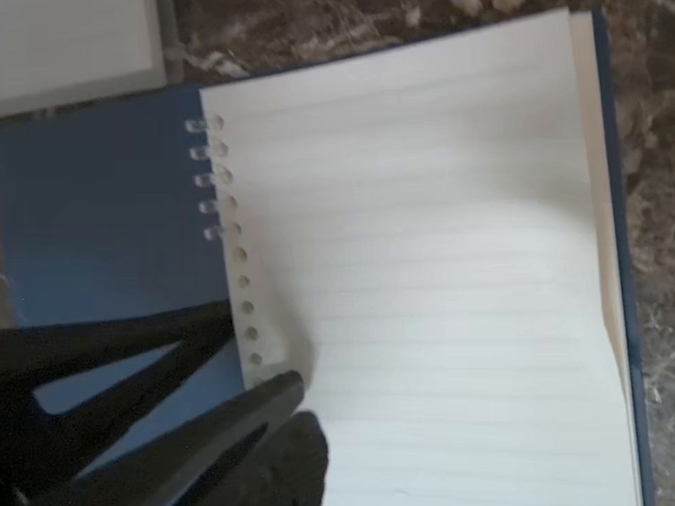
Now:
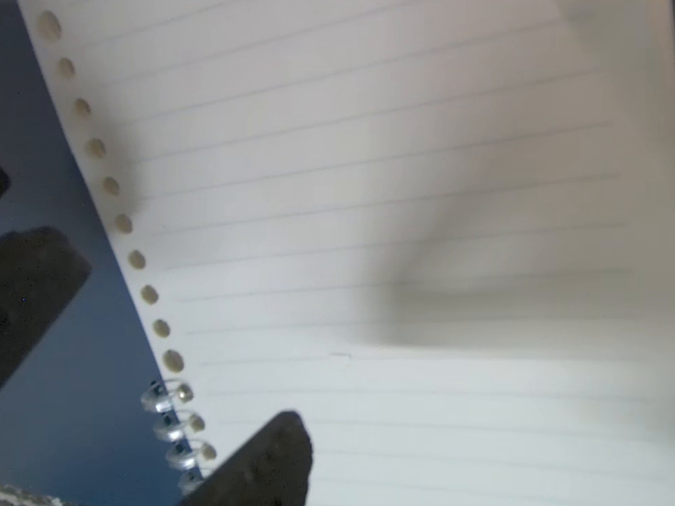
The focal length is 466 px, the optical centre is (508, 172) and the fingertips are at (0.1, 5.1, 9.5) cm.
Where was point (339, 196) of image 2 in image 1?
[406, 387]
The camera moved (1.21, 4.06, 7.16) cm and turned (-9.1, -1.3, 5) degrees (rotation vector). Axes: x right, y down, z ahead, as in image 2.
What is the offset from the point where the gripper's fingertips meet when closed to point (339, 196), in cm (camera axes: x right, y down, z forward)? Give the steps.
In image 1: (406, 387)
Lens distortion: small, but non-square pixels can throw off triangulation
Depth: about 10.7 cm
Right of the camera = (x - centre x) * depth / focal length = (339 - 508) * 10.7 / 466 = -3.9 cm
Down from the camera = (y - centre y) * depth / focal length = (196 - 172) * 10.7 / 466 = 0.6 cm
Offset = (right, down, depth) - fingertips = (-3.9, 0.6, 10.7) - (0.1, 5.1, 9.5) = (-4.0, -4.5, 1.2) cm
Between the fingers? no
